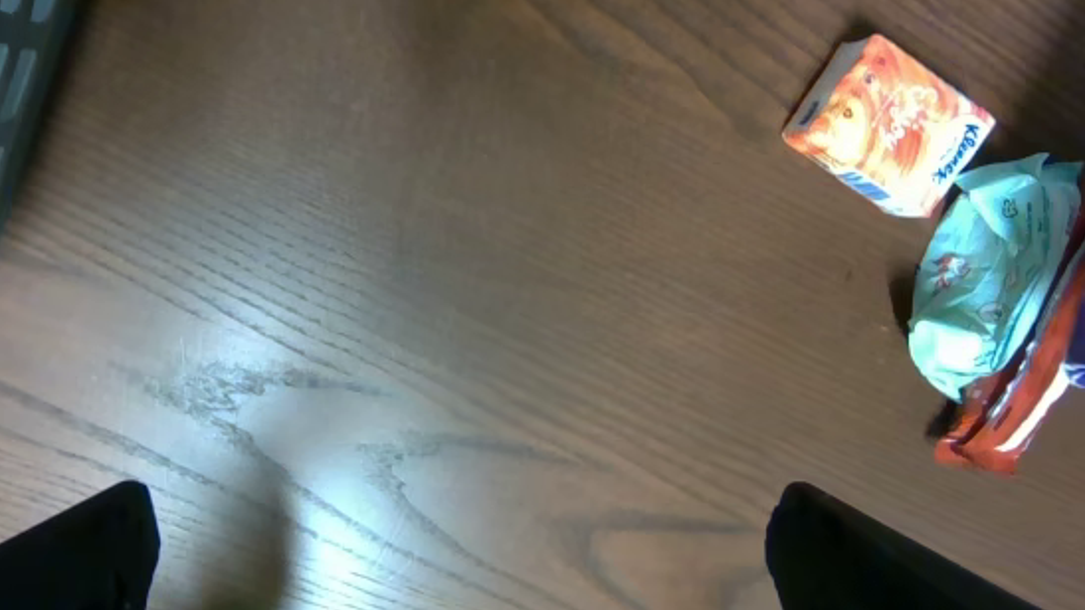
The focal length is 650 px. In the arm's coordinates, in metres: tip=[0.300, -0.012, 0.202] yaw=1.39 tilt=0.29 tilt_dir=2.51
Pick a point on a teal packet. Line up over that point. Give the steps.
Teal packet: pixel (998, 242)
Where the gripper would land: (397, 274)
Offset right in the picture: about 0.283 m
Offset up in the picture: about 0.019 m
Picture right, in the arm's axes = (cos(yaw), sin(yaw)) = (cos(1.39), sin(1.39)) = (0.180, 0.984)
Picture up, in the arm's axes = (-sin(yaw), cos(yaw)) = (-0.984, 0.180)
Move = offset right * picture right + offset up * picture up = 0.283 * (0.180, 0.984) + 0.019 * (-0.984, 0.180) = (0.032, 0.282) m
Target = tip + move = (0.300, -0.012) + (0.032, 0.282) = (0.332, 0.270) m
Length of the move = sqrt(0.032^2 + 0.282^2) = 0.284 m
Lined up before moving (within 0.02 m)? 0.284 >= 0.02, so no
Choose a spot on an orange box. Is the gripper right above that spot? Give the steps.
Orange box: pixel (887, 127)
Where the gripper would land: (397, 274)
Offset right in the picture: about 0.216 m
Offset up in the picture: about 0.071 m
Picture right, in the arm's axes = (cos(yaw), sin(yaw)) = (cos(1.39), sin(1.39)) = (0.180, 0.984)
Picture up, in the arm's axes = (-sin(yaw), cos(yaw)) = (-0.984, 0.180)
Move = offset right * picture right + offset up * picture up = 0.216 * (0.180, 0.984) + 0.071 * (-0.984, 0.180) = (-0.031, 0.225) m
Target = tip + move = (0.300, -0.012) + (-0.031, 0.225) = (0.269, 0.213) m
Length of the move = sqrt((-0.031)^2 + 0.225^2) = 0.227 m
Lined up (within 0.02 m)? 0.227 >= 0.02, so no
